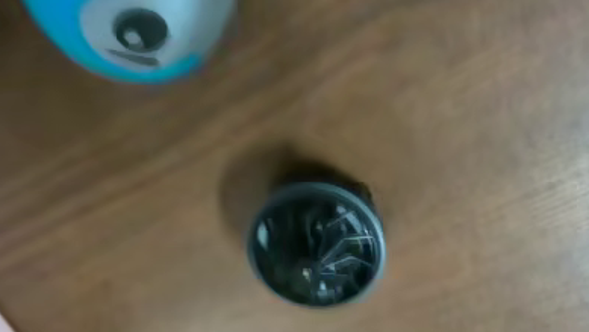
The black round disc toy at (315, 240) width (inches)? 2.0
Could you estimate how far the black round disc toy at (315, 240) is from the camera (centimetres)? 17.8
